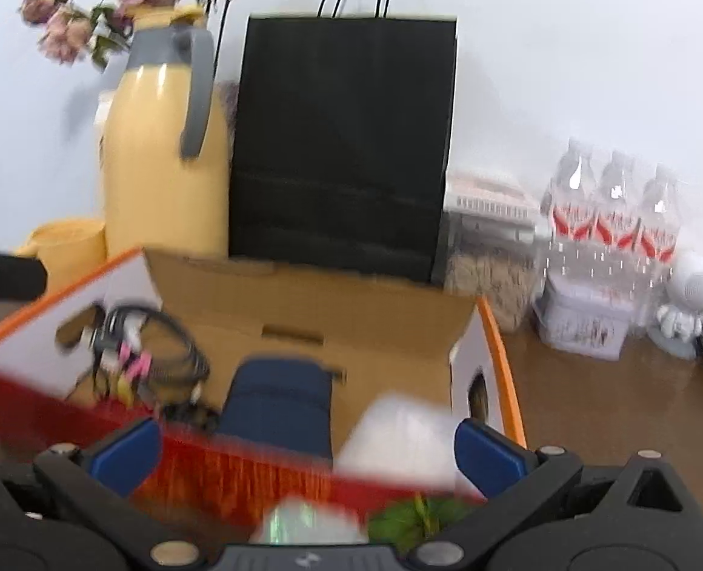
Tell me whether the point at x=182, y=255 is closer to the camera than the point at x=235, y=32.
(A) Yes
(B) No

A

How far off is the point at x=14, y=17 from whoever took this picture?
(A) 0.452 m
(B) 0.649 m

B

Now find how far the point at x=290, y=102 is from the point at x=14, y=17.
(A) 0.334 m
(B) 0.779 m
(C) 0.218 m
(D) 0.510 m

B

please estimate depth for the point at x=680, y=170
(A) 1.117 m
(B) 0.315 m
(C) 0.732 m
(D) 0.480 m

D

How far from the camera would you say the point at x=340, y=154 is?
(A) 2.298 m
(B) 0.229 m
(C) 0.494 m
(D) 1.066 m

C

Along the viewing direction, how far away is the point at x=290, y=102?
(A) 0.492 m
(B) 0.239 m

A

